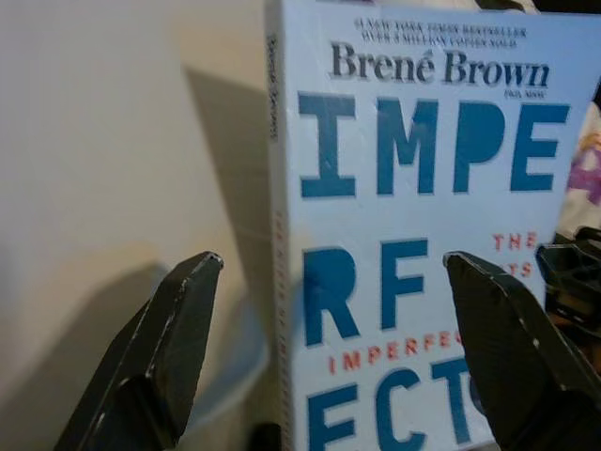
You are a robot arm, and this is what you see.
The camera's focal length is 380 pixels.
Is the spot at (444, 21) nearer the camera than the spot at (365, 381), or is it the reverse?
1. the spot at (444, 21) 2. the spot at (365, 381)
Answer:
1.
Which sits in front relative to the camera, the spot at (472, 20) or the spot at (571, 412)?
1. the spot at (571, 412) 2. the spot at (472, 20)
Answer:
1.
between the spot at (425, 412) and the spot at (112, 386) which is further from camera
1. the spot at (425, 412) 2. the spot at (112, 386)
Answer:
1.
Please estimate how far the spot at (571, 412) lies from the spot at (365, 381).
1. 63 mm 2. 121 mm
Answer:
2.
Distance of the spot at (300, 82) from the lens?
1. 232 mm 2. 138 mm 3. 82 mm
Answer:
2.
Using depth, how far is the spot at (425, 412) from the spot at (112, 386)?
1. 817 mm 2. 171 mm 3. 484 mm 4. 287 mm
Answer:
2.
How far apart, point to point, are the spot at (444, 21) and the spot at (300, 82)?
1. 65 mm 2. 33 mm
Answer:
1.
